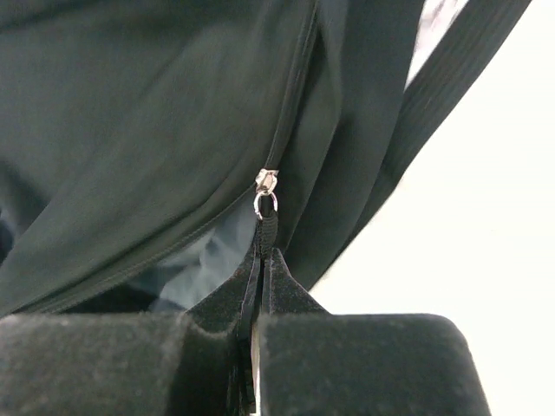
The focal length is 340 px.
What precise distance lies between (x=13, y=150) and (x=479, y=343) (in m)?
0.327

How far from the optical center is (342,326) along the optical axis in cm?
3.3

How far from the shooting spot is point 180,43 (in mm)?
192

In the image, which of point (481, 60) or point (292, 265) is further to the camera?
point (292, 265)

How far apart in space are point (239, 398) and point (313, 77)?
0.484 feet

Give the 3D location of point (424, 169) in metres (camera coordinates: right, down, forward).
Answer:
(0.078, -0.022, 0.182)

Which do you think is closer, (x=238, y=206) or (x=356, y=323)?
(x=356, y=323)

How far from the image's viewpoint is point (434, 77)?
17.0 cm

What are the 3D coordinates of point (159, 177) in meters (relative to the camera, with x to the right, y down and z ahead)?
(-0.073, -0.020, 0.206)

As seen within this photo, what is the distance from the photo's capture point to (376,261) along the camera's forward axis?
20.3 centimetres

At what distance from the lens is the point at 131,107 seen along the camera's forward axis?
207mm

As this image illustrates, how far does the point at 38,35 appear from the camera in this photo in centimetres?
20.3

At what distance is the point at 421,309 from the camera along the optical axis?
196mm

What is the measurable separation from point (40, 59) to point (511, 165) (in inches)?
10.86

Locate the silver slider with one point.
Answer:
(266, 182)

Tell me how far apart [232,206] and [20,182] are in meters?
0.168

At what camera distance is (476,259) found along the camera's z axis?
178 millimetres

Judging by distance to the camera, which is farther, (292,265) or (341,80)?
(292,265)
